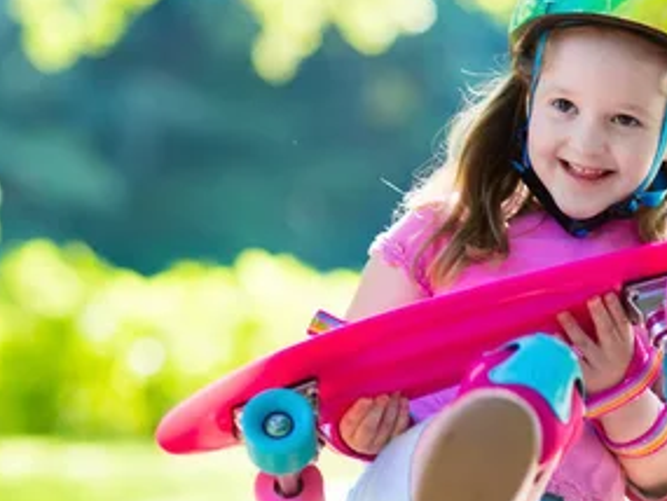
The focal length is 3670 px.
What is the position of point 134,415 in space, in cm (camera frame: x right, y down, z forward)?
(-142, 118, 2627)

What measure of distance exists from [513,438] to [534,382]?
0.22 m

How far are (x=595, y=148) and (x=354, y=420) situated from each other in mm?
560

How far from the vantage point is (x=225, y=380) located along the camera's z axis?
510 centimetres

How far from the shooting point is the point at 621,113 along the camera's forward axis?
5434mm

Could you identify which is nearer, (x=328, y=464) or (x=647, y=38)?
(x=647, y=38)

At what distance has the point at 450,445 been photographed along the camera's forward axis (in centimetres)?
426

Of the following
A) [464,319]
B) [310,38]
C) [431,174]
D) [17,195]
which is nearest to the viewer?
[464,319]

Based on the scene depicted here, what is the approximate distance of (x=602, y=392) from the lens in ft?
16.8

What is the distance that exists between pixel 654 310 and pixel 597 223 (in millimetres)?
603

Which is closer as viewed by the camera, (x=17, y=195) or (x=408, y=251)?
(x=408, y=251)

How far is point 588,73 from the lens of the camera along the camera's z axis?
541 centimetres

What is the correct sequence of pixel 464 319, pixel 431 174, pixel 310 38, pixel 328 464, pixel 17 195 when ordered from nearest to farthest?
pixel 464 319, pixel 431 174, pixel 328 464, pixel 310 38, pixel 17 195

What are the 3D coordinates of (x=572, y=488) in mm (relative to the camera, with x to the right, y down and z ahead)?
(355, 354, 5452)

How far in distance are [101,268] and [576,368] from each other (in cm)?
2557

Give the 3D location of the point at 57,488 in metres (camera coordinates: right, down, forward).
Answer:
(-1.56, 1.34, 20.85)

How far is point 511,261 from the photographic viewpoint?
5.59 meters

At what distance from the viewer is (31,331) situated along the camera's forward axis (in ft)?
85.4

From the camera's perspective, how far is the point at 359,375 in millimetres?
5143

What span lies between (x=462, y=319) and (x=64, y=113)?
5837cm

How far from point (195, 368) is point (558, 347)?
865 inches

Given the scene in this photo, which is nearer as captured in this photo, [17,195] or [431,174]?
[431,174]

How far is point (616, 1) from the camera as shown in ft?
17.6
